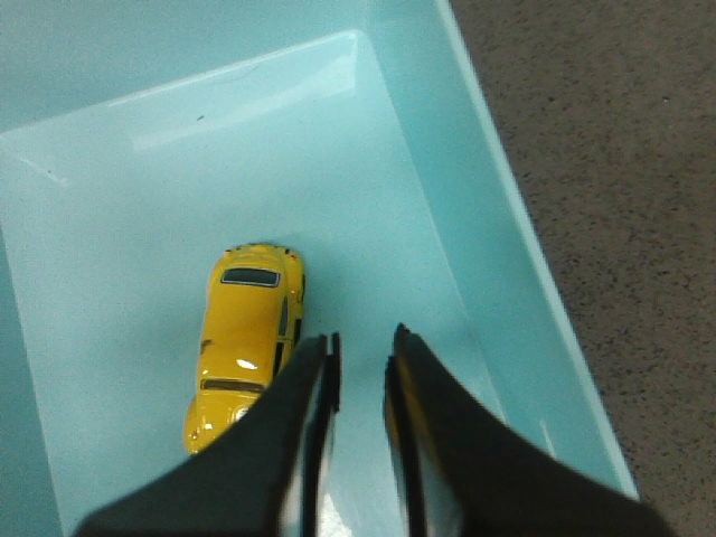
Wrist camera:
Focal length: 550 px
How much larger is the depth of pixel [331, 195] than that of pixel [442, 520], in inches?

~9.1 inches

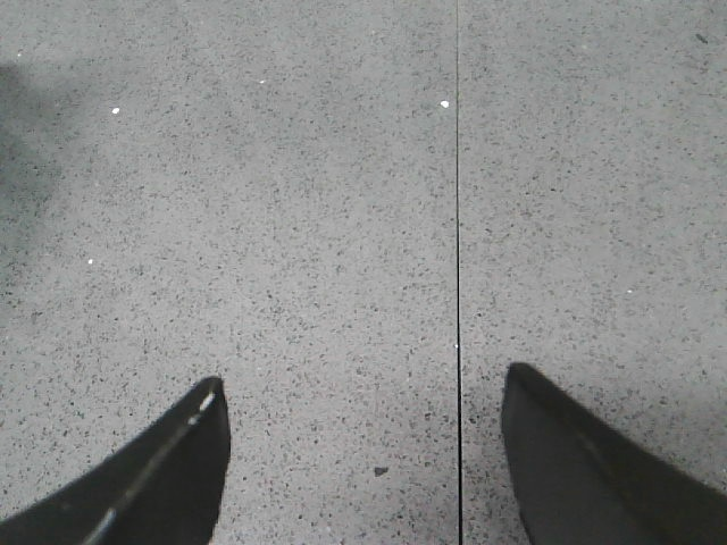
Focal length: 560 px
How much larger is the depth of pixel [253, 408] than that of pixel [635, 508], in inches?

~10.3 inches

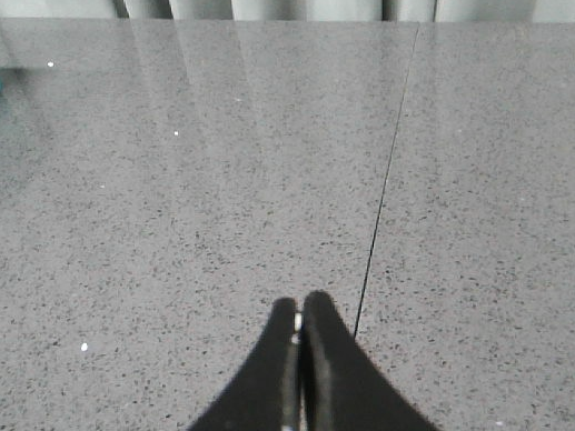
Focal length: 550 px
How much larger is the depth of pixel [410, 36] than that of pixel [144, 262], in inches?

~9.3 inches

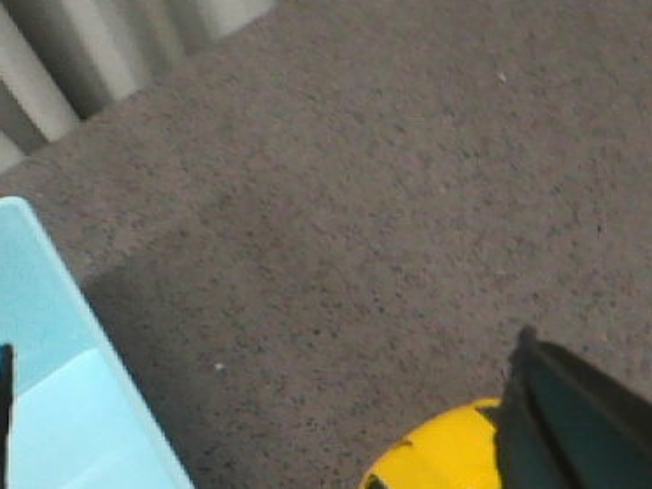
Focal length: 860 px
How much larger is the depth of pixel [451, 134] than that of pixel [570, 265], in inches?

~3.0 inches

